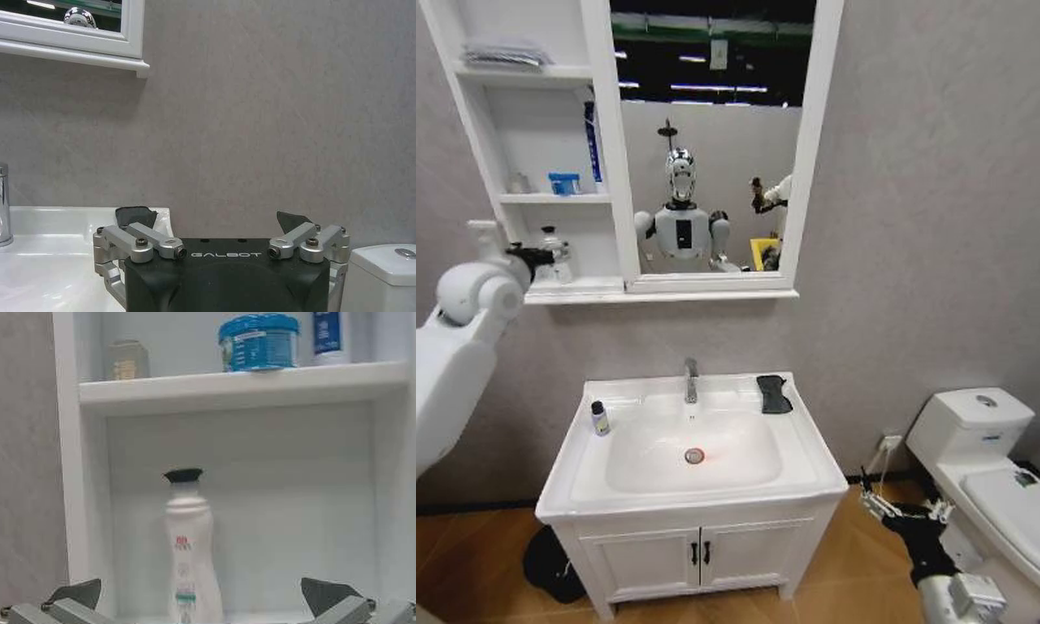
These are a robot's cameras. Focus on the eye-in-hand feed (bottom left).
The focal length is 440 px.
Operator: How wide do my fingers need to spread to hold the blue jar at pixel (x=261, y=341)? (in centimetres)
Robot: 6.2
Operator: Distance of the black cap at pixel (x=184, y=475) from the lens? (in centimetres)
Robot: 37.5
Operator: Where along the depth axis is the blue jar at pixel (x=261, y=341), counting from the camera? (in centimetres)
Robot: 34.0
